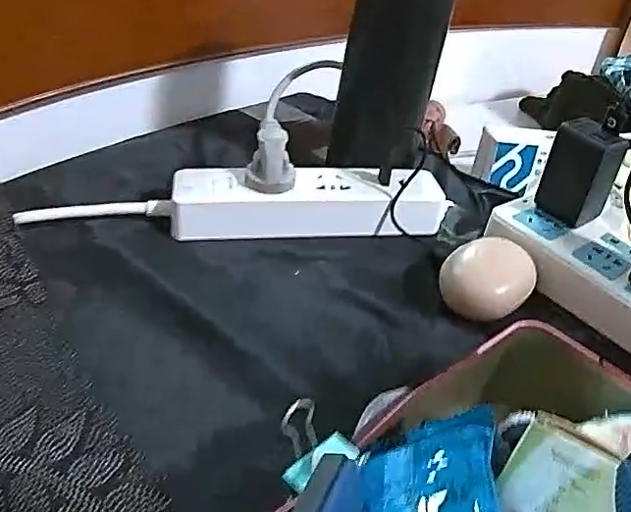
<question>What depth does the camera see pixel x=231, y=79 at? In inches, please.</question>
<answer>22.2 inches</answer>
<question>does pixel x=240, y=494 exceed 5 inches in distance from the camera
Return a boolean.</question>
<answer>true</answer>
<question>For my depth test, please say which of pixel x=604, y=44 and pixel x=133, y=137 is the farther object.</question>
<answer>pixel x=604, y=44</answer>
